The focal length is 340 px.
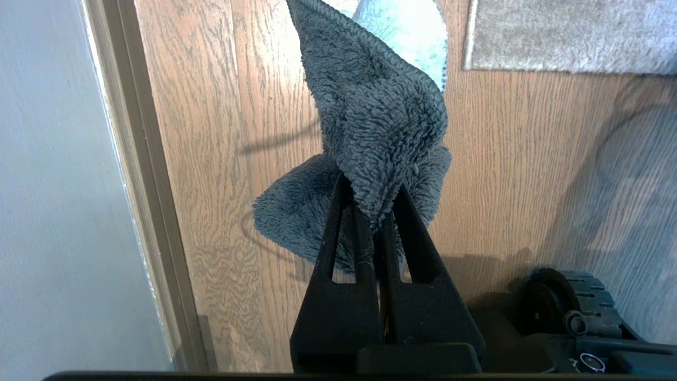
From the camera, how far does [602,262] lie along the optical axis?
541mm

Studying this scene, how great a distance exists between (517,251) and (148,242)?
54.2 centimetres

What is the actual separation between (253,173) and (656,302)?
0.684 metres

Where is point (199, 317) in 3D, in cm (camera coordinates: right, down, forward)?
(-24.6, 21.4, 60.7)

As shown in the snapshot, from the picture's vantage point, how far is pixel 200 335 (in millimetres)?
619

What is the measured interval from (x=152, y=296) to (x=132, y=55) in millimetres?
324

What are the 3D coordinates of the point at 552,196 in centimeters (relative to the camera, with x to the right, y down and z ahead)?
(31.0, 0.1, 49.9)

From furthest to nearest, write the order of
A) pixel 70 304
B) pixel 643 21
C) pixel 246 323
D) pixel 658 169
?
pixel 246 323 > pixel 658 169 > pixel 643 21 > pixel 70 304

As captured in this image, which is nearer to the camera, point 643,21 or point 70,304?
point 70,304

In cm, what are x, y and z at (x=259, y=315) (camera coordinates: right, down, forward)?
(-13.9, 20.9, 60.2)

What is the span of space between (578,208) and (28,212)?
25.84 inches

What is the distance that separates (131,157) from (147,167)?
2.8 centimetres

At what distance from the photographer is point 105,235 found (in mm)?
397

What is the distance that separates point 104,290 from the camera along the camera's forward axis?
0.399 metres

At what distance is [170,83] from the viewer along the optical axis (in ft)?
1.455

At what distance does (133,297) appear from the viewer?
454 millimetres

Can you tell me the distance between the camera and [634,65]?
411 millimetres

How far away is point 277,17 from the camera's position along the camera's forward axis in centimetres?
41.0

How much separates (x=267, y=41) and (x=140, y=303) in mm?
385

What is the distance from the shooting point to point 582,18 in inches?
15.55

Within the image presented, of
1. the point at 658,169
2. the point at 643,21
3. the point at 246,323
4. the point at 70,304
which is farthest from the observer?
the point at 246,323

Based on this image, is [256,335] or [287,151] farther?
[256,335]

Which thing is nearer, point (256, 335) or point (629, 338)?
point (629, 338)
